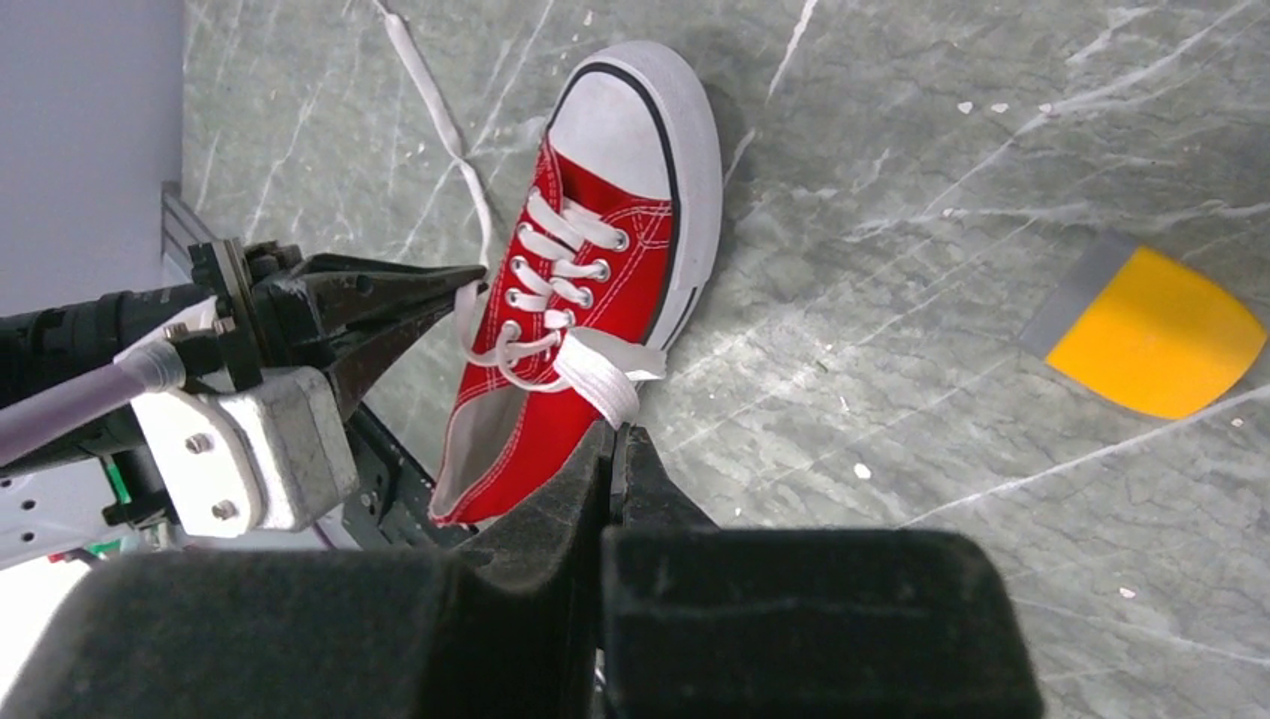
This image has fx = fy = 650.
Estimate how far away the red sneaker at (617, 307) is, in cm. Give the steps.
Physical size ≈ 8.8 cm
Endpoints: (501, 266), (681, 330)
Apparent size = √((681 − 501)² + (330 − 266)²) = 191 px
Depth = focal length × physical size / apparent size = 650 × 8.8 / 191 = 29.9 cm
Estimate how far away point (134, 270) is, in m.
0.645
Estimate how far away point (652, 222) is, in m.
0.260
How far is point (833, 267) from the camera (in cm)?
26.2
